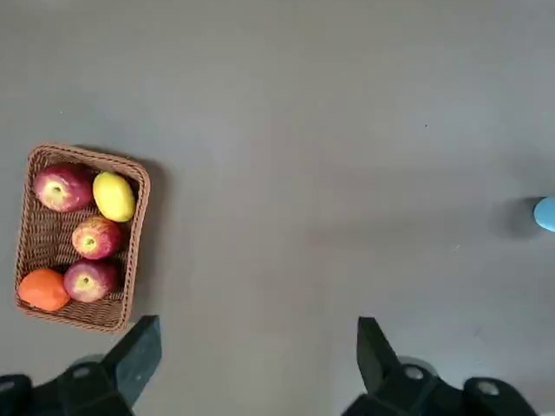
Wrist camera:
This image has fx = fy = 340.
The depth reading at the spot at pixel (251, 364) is 64 centimeters.
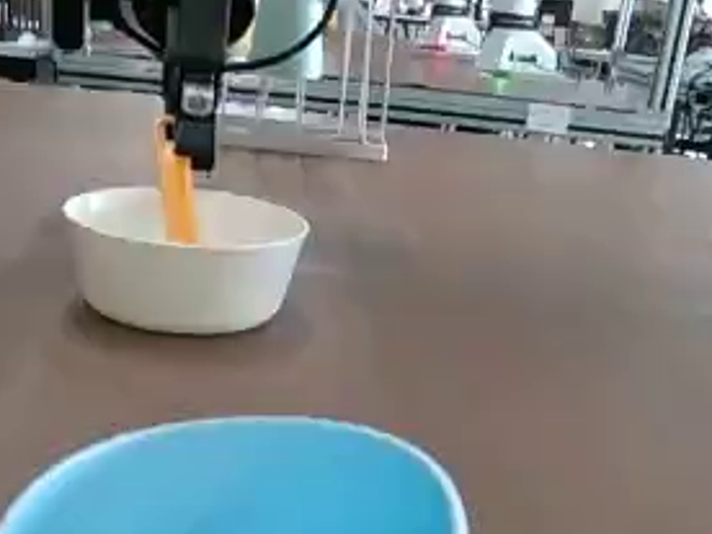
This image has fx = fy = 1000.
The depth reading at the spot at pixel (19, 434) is 34 centimeters.
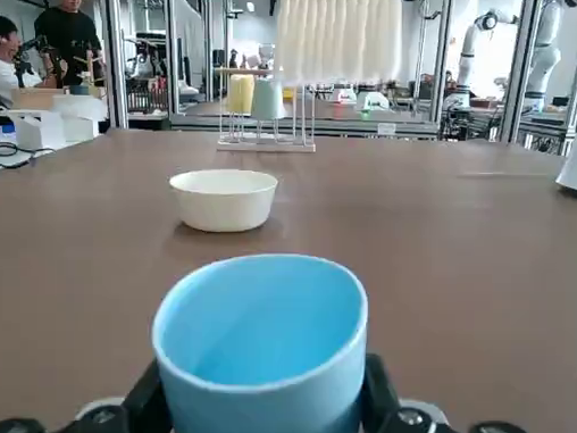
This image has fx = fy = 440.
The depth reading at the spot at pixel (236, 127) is 120 centimeters.
